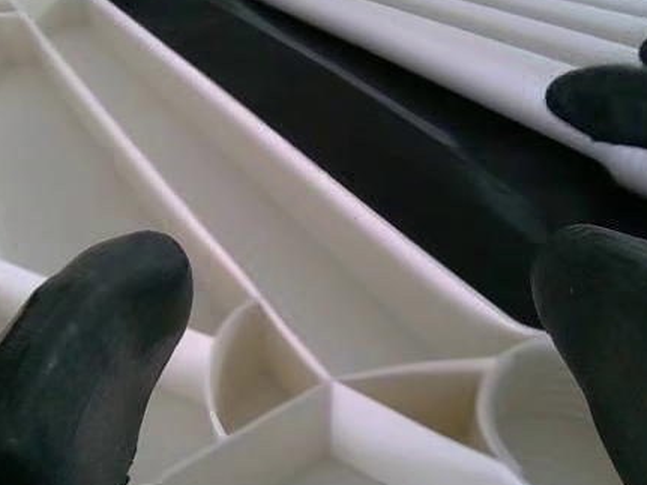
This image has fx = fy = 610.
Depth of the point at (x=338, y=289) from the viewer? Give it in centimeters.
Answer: 23.1
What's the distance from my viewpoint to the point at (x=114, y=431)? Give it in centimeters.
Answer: 7.5
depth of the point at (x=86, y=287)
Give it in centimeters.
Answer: 7.4
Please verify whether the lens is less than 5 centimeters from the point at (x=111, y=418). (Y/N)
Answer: N
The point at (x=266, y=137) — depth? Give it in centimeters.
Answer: 28.9
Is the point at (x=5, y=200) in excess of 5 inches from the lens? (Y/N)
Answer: Y
